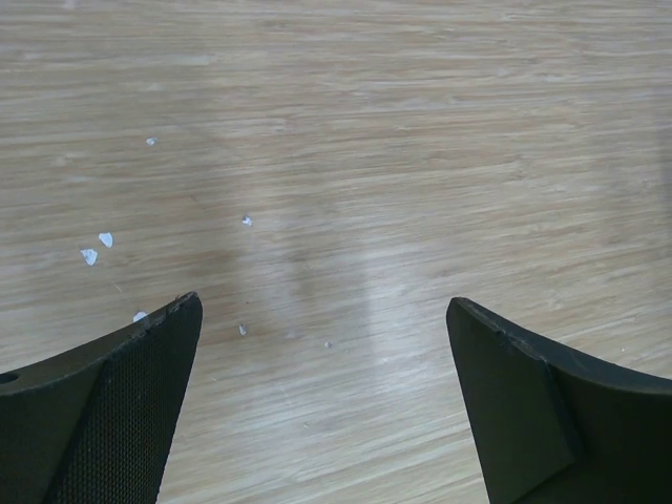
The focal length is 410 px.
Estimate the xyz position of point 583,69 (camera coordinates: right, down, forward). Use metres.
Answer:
(0.166, -0.124, 0.274)

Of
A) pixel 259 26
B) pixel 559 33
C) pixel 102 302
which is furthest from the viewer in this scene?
pixel 559 33

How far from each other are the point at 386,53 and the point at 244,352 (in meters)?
0.18

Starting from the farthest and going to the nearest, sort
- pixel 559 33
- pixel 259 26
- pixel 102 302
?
pixel 559 33 → pixel 259 26 → pixel 102 302

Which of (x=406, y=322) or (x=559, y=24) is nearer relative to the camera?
(x=406, y=322)

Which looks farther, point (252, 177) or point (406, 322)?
point (406, 322)

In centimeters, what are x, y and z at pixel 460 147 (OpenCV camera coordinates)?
(7.4, -6.4, 24.6)

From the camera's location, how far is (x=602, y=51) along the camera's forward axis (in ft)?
0.92

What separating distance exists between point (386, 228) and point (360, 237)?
0.65 inches

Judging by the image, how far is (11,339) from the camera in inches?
7.03

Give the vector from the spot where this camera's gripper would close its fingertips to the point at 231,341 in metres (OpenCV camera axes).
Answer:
(-0.049, 0.025, 0.056)

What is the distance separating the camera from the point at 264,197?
0.21 metres

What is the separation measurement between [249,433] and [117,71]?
0.614ft

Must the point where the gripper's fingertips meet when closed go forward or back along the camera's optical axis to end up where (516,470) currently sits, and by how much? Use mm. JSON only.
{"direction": "back", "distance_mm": 53}

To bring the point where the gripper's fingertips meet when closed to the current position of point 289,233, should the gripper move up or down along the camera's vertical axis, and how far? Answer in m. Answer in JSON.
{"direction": "up", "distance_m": 0.029}

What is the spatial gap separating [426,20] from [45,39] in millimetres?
199

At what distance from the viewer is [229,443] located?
0.665 feet

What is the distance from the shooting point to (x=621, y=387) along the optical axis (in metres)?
0.06

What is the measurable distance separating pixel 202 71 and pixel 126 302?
4.69 inches

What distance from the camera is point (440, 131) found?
9.54 inches

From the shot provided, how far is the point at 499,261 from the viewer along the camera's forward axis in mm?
250

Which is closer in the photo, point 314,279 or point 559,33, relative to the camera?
point 314,279

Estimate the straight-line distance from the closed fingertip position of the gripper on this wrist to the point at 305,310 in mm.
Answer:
69

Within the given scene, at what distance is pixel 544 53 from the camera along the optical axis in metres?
0.27

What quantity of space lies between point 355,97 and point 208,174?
0.299 feet

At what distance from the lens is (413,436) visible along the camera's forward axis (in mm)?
230

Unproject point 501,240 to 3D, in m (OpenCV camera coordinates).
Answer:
(0.101, -0.008, 0.251)
